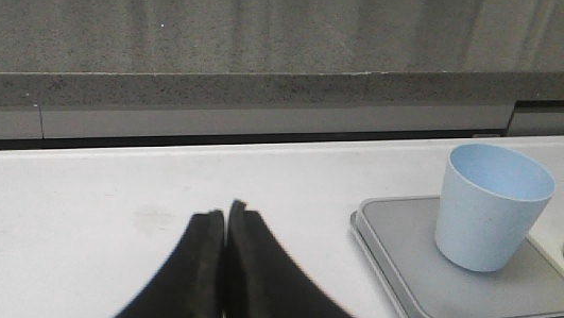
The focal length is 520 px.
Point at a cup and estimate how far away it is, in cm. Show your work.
Pixel: (477, 228)
Endpoints: (481, 270), (506, 148)
Size in the image = √((506 − 481)² + (270 − 148)²) = 125 px
Actual size ≈ 9.7 cm
Distance = focal length × actual size ÷ size in the image = 520 × 9.7 ÷ 125 = 40.4 cm
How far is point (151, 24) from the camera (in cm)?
70.0
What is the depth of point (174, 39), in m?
0.66
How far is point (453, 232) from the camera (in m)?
0.41
